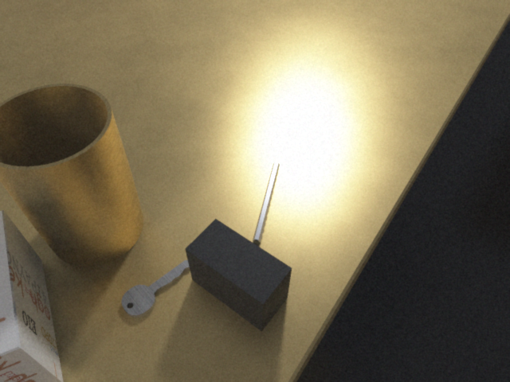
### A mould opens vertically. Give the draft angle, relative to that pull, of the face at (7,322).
90°

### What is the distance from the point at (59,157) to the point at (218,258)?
0.136 m

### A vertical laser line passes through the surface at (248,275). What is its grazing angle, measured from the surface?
90°

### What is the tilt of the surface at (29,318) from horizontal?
90°

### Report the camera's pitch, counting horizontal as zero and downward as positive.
50°

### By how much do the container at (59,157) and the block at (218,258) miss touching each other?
0.050 m

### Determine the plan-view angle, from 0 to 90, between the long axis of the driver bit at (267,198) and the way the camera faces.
12°

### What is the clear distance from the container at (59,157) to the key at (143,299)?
0.028 m

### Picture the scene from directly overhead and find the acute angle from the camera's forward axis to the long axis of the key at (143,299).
47°

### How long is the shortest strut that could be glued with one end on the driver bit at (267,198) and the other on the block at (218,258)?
0.020 m

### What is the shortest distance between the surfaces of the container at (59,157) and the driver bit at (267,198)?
0.081 m

